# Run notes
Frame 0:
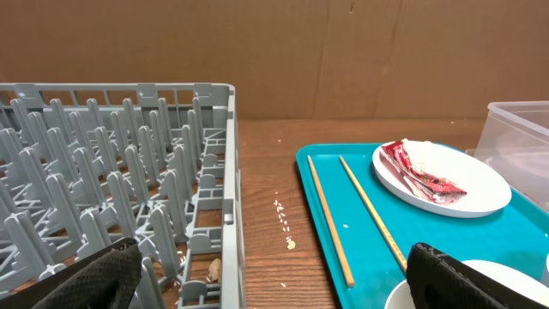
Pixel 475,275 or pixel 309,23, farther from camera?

Pixel 309,23

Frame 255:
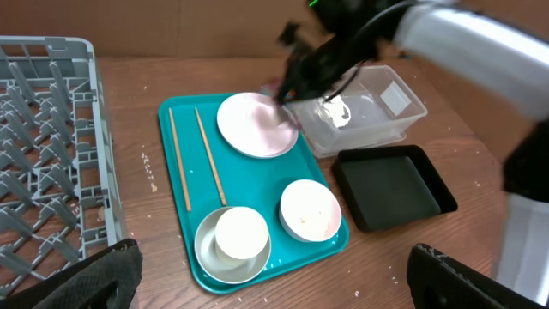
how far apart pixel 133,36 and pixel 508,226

Approx. 75.3 cm

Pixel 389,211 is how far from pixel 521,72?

Approx. 39.9 cm

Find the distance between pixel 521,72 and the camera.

Approx. 27.9 cm

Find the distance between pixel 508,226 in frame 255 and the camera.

Approx. 33.7 cm

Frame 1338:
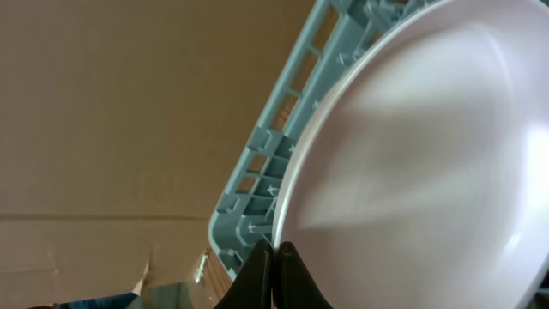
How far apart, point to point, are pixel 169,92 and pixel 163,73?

Approx. 2.4 cm

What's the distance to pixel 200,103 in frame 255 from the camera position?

Approx. 63.0 cm

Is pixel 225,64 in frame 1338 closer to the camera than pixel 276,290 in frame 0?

Nope

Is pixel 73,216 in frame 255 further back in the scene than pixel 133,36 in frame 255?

Nope

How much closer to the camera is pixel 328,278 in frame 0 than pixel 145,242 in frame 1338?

14.8 cm

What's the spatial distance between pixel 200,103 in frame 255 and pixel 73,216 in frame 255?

Approx. 33.3 cm

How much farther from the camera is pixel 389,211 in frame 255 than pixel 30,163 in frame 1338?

32.9 cm

